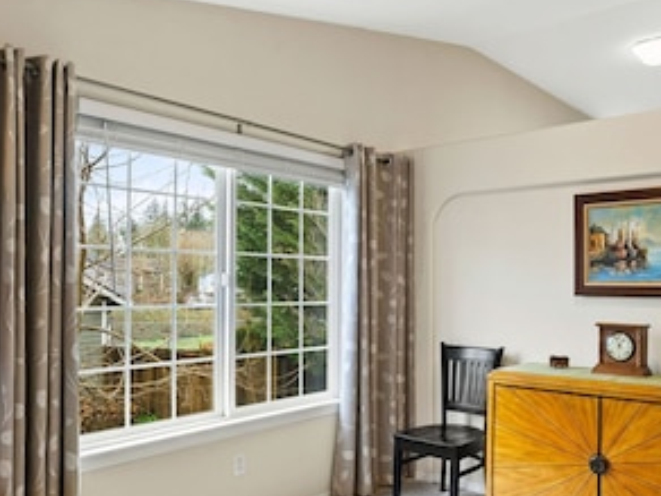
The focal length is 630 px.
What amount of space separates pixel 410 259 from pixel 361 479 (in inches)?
55.5

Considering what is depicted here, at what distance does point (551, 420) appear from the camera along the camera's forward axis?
2804mm

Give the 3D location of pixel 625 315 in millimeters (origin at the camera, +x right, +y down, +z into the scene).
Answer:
(1541, 350, 3034)

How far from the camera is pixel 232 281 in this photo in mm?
3545

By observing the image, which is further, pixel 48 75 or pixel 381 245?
pixel 381 245

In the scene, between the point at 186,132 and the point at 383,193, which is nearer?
the point at 186,132

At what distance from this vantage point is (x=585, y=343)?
3197 millimetres

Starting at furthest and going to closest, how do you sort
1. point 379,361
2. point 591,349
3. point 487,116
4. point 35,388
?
point 487,116 > point 379,361 > point 591,349 > point 35,388

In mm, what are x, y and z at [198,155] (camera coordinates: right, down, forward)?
(-596, -434, 3374)

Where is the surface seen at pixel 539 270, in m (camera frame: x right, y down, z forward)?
(1.20, 0.13, 3.45)

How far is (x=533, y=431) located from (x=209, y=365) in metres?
1.71

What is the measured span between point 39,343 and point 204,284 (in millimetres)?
939

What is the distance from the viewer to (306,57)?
3.85 m

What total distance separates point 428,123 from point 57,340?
272 centimetres

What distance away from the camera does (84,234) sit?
3.18 m

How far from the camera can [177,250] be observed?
11.2 ft

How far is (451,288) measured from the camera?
393cm

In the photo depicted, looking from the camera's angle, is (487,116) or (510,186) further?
(487,116)

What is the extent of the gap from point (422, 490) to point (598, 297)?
1.67m

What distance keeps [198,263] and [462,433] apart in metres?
1.69

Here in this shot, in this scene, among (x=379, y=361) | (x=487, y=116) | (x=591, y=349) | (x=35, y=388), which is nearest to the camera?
(x=35, y=388)

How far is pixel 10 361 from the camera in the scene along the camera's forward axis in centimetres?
258

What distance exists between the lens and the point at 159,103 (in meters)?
3.27
